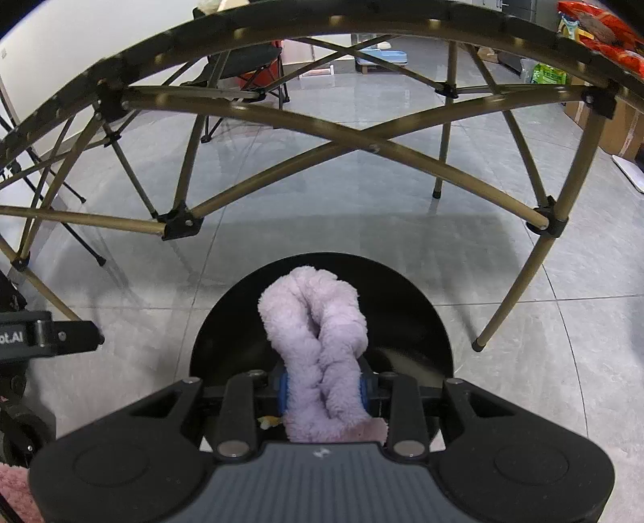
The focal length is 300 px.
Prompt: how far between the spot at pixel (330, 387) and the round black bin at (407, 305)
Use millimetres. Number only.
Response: 186

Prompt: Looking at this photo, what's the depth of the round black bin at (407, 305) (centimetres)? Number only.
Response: 27.4

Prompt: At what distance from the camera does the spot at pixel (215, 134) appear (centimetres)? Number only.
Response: 107.8

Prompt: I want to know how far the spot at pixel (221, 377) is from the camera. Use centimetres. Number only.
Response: 27.7

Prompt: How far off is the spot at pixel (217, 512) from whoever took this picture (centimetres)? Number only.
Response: 3.7

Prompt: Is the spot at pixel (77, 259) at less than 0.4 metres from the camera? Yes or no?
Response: no

